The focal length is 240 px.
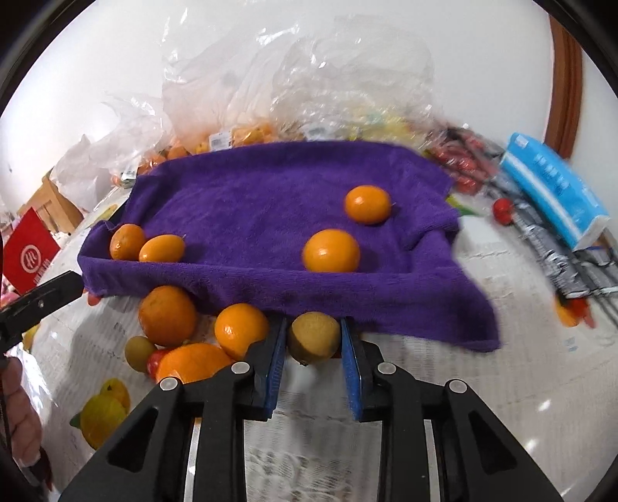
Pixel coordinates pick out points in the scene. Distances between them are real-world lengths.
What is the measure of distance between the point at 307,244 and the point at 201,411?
0.111 m

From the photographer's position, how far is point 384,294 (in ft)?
0.368

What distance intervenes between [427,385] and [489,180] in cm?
24.4

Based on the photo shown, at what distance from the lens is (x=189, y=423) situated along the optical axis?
0.201 ft

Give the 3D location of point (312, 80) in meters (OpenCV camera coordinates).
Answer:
(-0.001, -0.211, 0.217)

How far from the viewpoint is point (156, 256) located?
154mm

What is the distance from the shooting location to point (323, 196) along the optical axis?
8.88 inches

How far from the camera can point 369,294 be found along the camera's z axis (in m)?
0.114

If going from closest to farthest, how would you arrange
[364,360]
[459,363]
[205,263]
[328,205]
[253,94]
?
[364,360]
[459,363]
[205,263]
[328,205]
[253,94]

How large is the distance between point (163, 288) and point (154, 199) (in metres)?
0.189

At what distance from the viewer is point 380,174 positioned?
0.782 feet

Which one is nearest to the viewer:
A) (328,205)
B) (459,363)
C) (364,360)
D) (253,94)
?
(364,360)

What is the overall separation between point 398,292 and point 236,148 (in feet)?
0.874

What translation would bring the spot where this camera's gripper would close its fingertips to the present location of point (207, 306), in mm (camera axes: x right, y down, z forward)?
(-69, -9, 13)

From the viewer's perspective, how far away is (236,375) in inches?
2.85

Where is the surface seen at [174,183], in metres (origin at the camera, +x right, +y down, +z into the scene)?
(-0.195, -0.112, 0.280)

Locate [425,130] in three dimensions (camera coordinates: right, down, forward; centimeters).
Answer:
(11.9, -14.1, 20.5)

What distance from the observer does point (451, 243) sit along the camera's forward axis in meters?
0.137

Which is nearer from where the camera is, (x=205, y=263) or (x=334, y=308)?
(x=334, y=308)

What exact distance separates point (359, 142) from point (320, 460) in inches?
11.32

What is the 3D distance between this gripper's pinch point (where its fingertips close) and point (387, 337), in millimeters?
42

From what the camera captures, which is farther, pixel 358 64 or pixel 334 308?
pixel 358 64

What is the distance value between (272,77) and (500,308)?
0.348m

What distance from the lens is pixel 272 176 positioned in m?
0.266

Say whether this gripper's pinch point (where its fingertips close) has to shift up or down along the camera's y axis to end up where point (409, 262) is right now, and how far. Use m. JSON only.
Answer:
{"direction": "up", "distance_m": 0.037}

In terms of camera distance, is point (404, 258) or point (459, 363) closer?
point (459, 363)

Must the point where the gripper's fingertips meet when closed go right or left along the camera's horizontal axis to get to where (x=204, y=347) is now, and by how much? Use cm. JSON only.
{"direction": "left", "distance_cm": 5.3}
